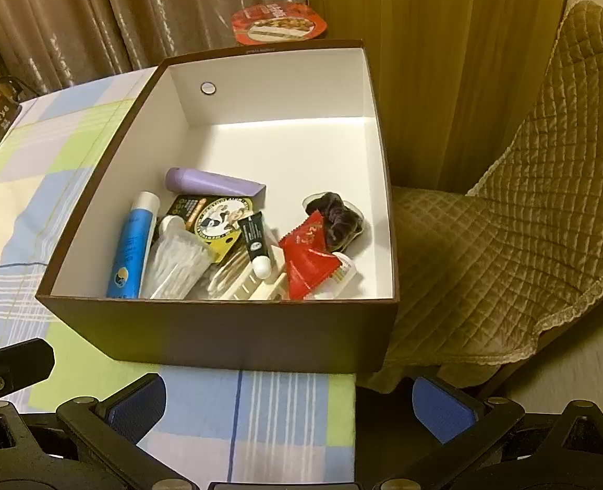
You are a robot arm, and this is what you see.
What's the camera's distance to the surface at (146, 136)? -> Somewhere near 392 mm.
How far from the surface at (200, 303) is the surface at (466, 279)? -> Straight line: 628 mm.
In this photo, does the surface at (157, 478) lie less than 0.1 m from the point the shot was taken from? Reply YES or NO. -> YES
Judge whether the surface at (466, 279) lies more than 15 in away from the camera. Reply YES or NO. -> YES
